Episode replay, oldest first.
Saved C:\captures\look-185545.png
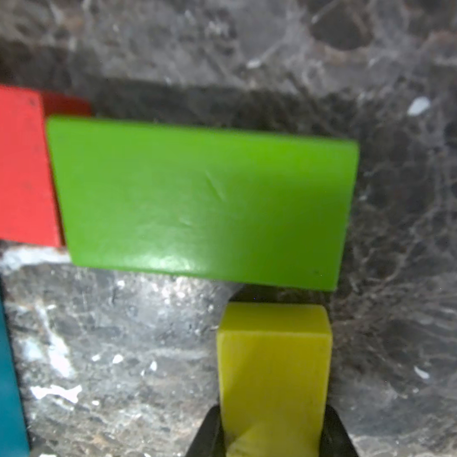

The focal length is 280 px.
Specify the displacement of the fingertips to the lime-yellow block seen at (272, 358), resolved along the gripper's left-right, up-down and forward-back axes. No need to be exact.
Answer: Right: 0 cm; up: 3 cm; back: 1 cm
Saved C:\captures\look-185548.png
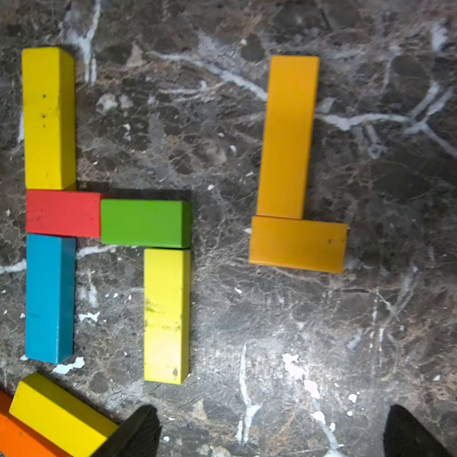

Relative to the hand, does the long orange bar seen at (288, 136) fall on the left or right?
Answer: Right
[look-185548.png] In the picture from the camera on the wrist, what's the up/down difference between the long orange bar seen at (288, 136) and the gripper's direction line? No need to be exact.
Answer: Up: 7 cm
